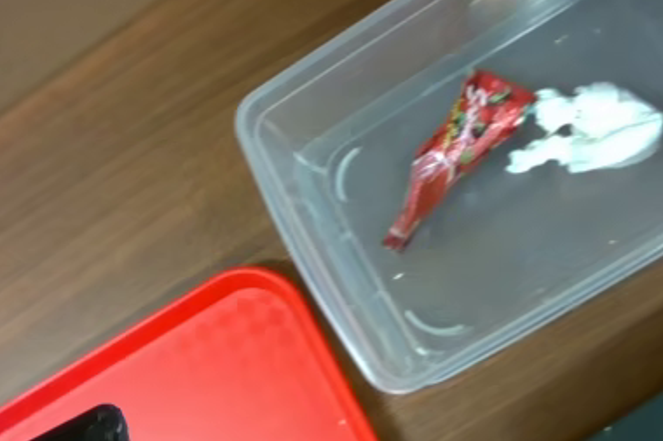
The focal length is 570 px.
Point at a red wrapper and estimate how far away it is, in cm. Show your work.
Location: (492, 105)
Edges: (393, 248), (507, 81)
Apparent span = √((507 - 393)² + (248 - 81)²) = 202 px
Actual span ≈ 13.3 cm
Depth = focal length × actual span / apparent span = 570 × 13.3 / 202 = 37.5 cm
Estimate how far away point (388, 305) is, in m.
0.38
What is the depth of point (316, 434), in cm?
37.5
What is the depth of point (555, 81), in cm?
38.8
